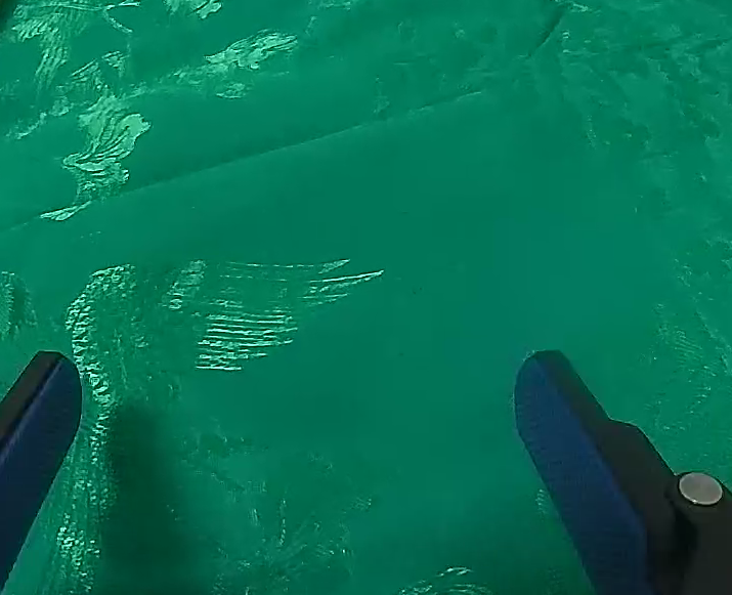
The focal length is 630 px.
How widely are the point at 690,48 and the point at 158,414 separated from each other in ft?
0.624

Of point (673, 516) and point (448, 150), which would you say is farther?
point (448, 150)

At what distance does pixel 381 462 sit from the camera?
5.22 inches

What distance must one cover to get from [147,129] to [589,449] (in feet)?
0.513

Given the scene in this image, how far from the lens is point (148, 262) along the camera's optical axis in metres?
0.156

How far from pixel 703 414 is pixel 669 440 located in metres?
0.011

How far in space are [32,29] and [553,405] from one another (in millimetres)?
243

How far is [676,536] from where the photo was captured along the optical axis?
0.237ft

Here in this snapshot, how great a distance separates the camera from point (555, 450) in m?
0.103

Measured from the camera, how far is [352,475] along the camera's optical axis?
13.1 cm

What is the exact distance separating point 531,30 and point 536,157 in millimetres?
54

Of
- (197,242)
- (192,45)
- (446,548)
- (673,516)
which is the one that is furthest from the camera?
(192,45)

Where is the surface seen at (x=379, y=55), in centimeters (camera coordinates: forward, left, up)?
(18.8, -0.5, 7.5)

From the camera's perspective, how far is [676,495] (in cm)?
7.8

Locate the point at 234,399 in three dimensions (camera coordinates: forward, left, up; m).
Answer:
(0.140, 0.029, -0.024)

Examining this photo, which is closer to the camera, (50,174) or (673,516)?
(673,516)

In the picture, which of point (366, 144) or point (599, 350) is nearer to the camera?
point (599, 350)

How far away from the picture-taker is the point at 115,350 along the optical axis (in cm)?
14.5

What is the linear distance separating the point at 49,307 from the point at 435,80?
12.8 cm

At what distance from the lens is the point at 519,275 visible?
0.149 m

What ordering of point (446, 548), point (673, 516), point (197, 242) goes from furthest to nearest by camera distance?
1. point (197, 242)
2. point (446, 548)
3. point (673, 516)

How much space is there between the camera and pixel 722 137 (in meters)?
0.159

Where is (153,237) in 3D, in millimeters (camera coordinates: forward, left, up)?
(161, 56, 15)
